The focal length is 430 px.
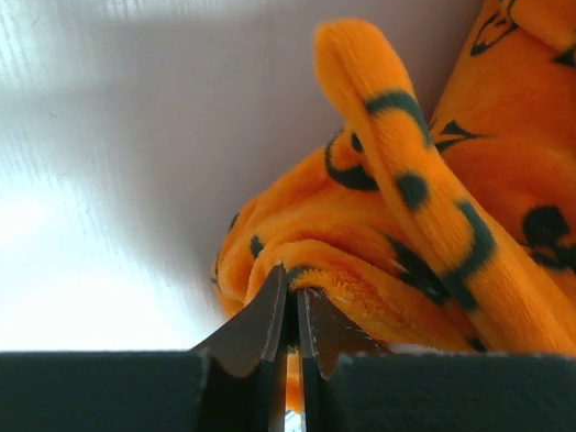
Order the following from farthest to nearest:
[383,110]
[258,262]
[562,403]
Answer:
[258,262]
[383,110]
[562,403]

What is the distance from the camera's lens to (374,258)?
0.14 metres

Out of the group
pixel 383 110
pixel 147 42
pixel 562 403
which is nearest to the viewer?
pixel 562 403

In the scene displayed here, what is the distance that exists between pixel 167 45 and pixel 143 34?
1.4 cm

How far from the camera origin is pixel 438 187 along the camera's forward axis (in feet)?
0.38

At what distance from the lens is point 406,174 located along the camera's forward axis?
4.51 inches

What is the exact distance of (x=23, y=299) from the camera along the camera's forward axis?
0.764ft

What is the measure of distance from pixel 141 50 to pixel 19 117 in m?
0.07

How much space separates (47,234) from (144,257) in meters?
0.06

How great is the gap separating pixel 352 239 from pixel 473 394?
0.345 feet

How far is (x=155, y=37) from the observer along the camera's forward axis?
222 millimetres

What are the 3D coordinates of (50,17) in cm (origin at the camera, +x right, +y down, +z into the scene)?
(-10.4, -8.6, 18.9)

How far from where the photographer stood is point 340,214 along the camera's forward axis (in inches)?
5.55

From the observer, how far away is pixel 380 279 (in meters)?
0.13

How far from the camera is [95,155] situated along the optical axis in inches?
8.93

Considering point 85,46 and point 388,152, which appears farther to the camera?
point 85,46

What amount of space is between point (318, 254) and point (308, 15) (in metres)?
0.19

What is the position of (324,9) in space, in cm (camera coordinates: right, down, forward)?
(2.2, -13.3, 28.0)

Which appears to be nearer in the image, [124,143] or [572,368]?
[572,368]

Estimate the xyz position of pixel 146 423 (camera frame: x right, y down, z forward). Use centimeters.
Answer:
(-1.0, 1.5, 3.1)

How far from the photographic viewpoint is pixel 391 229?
133mm

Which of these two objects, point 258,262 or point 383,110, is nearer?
point 383,110
